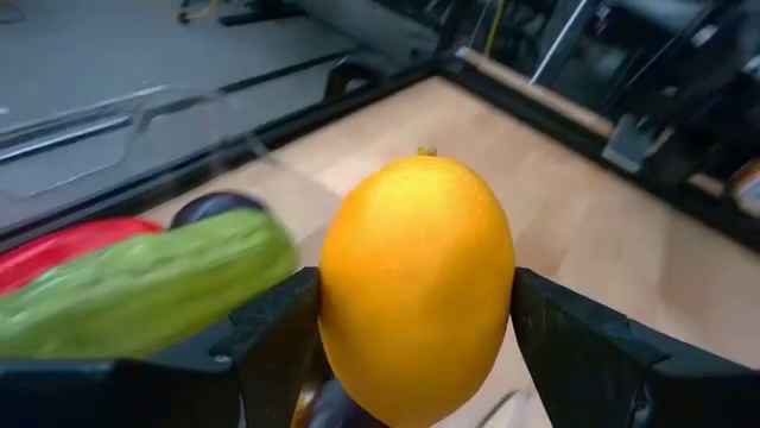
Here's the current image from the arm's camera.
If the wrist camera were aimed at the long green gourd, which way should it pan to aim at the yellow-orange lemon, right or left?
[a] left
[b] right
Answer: [b]
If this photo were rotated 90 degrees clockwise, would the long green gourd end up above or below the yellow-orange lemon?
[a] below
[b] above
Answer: [b]
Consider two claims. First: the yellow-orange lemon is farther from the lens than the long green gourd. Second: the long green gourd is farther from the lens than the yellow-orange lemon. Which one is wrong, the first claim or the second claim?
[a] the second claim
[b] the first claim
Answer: [b]
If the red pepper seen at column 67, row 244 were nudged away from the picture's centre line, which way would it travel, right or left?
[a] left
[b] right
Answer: [a]
